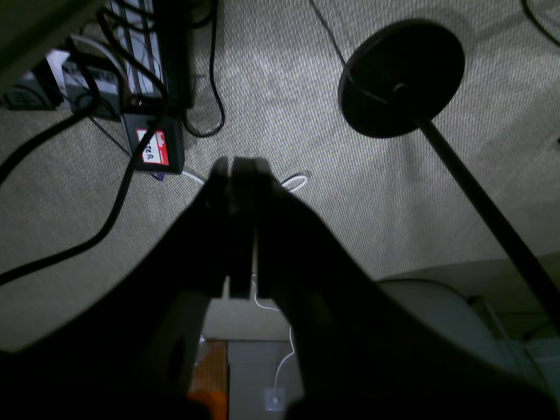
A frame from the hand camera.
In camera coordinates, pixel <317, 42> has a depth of 53.0 centimetres.
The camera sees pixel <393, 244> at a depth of 95.2 centimetres.
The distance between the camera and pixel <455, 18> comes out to 52.6 centimetres.
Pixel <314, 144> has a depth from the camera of 67.6 centimetres.
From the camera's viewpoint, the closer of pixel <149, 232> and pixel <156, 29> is pixel <156, 29>.
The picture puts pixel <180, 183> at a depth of 71.6 centimetres.
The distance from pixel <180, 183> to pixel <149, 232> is 20.2 centimetres.
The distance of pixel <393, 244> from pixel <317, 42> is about 61.9 centimetres.
